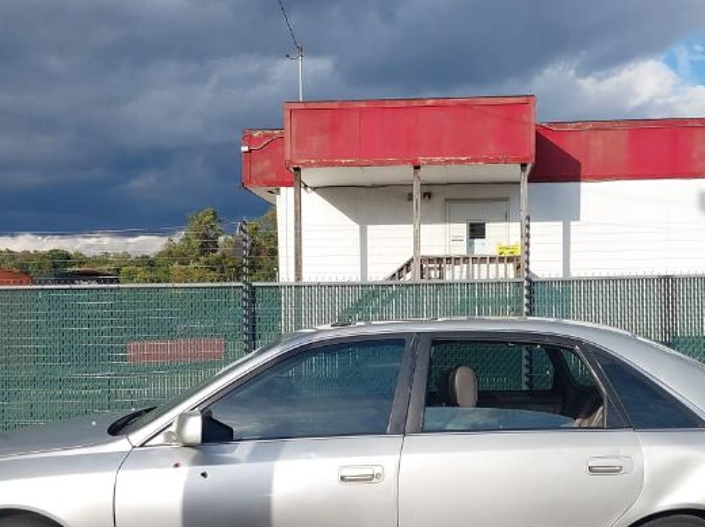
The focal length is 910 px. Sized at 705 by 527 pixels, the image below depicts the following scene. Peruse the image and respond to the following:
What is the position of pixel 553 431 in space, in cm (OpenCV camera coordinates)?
(94, 78, 414)

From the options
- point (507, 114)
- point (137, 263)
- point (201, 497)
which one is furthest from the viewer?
point (507, 114)

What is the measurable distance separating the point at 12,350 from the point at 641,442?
7.53m

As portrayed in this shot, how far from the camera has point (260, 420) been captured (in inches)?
174

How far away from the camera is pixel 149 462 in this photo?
4.20 meters

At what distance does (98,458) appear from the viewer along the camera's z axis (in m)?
4.25

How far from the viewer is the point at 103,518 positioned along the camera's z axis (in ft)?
13.5

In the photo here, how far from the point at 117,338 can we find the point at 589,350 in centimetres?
636

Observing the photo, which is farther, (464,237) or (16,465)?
(464,237)

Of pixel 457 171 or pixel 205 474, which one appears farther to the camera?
pixel 457 171

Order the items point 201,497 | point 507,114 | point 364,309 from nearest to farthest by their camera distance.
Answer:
point 201,497 → point 364,309 → point 507,114

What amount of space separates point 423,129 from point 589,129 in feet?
12.3

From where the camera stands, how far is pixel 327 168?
654 inches

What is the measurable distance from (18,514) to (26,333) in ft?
19.2

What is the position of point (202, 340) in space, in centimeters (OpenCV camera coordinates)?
(-156, 81, 952)

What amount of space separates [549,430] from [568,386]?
0.76 meters

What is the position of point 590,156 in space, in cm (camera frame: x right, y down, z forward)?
(470, -211, 1785)

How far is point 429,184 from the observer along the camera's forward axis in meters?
18.4

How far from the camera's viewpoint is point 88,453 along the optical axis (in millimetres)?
4286

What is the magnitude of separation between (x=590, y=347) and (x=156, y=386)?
6.00m

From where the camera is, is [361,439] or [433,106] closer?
[361,439]

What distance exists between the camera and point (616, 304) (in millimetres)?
9301

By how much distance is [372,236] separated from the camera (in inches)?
729
